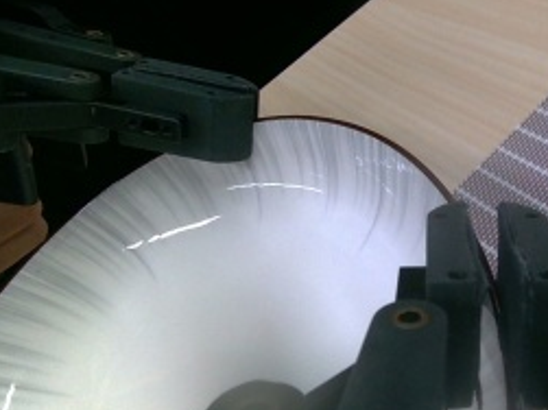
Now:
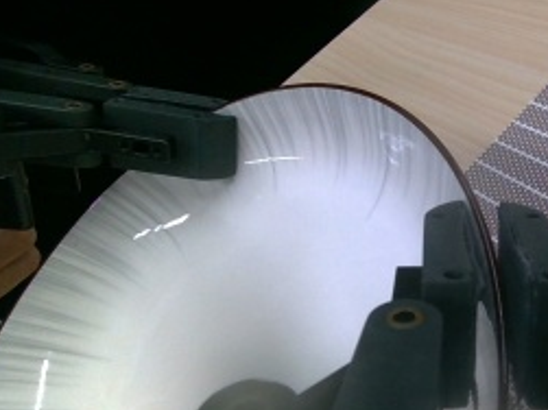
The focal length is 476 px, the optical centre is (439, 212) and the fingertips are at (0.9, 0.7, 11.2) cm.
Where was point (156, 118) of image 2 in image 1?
[167, 94]
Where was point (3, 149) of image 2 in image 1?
[3, 121]
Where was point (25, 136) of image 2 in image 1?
[26, 108]
